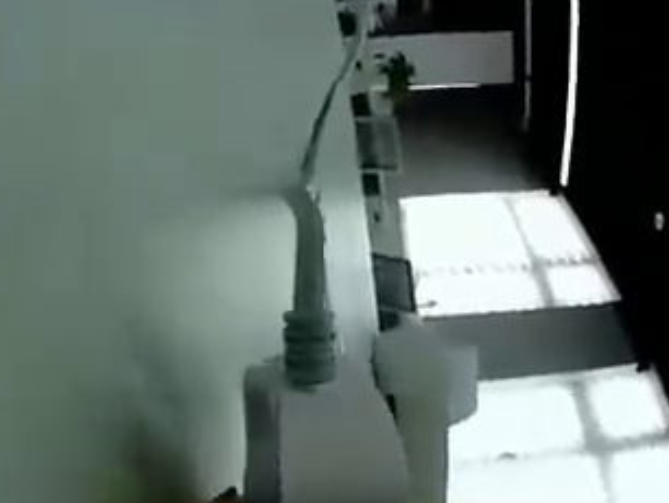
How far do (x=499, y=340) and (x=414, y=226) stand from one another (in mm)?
1563

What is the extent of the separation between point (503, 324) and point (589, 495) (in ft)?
4.693

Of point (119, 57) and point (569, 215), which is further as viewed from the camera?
point (569, 215)

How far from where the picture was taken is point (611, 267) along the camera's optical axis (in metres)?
3.474

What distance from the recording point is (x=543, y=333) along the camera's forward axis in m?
3.110

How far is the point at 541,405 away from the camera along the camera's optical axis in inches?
106.38

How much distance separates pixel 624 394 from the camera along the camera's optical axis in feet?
8.585

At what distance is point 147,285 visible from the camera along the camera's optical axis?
0.096 m

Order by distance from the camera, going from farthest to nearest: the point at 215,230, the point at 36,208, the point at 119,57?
the point at 215,230 → the point at 119,57 → the point at 36,208

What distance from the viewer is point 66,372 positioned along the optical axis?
6.5 cm

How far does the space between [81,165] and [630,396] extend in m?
3.427

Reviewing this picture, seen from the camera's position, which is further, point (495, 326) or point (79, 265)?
point (495, 326)

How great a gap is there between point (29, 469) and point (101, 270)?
0.039m

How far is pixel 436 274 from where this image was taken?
12.520 feet

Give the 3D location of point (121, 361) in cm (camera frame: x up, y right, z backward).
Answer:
(-2.1, -4.2, -8.3)

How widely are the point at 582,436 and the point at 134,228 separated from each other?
310.7cm

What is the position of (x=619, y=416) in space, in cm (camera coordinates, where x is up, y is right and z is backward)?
(-105.3, 192.4, -249.8)

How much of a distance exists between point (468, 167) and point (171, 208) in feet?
17.367

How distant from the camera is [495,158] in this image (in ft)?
16.876

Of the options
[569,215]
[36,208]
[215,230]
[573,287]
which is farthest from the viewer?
[569,215]

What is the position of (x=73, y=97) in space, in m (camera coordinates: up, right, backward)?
(0.029, -0.047, -0.070)

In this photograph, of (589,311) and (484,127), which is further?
(484,127)

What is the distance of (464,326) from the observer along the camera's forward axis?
3.281 m
